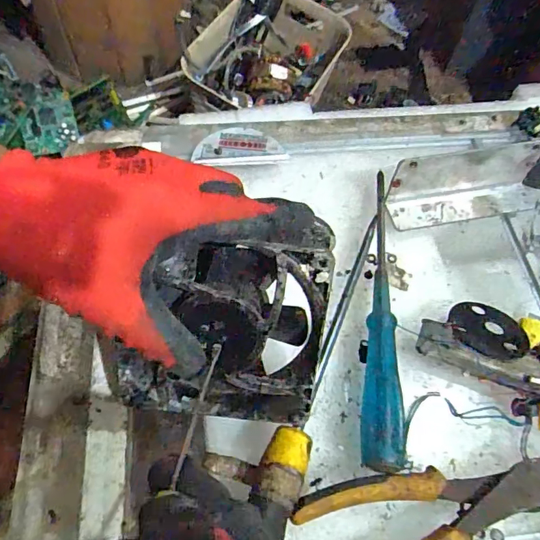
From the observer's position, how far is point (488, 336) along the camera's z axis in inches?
13.03

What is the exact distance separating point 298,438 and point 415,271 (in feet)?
0.562

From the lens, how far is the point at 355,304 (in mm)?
359

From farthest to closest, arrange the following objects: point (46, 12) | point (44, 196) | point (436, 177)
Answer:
1. point (46, 12)
2. point (436, 177)
3. point (44, 196)

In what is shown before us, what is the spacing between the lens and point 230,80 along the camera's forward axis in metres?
0.760

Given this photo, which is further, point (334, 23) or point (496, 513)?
point (334, 23)

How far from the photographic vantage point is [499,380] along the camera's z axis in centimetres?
31.9

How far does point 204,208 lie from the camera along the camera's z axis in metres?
0.229

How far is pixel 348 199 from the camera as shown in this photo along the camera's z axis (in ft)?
1.366

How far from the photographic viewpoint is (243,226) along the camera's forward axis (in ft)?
0.775

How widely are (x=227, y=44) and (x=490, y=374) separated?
676 millimetres

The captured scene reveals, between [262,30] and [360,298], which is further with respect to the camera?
[262,30]

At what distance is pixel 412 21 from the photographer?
105.0cm

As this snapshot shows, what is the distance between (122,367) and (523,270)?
1.050ft

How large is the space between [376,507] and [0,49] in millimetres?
980

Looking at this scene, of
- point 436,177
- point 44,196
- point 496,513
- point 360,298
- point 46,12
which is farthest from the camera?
point 46,12

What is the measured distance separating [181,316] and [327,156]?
0.253 m

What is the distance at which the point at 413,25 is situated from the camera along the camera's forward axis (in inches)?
41.23

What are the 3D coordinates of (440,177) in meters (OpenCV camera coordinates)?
(0.147, -0.080, 0.398)

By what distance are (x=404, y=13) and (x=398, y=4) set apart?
2.4 cm

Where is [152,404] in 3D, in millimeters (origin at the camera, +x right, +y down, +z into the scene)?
(-73, 84, 290)

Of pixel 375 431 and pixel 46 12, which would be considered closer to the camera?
pixel 375 431

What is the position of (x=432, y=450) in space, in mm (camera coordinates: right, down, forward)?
(108, 119, 306)
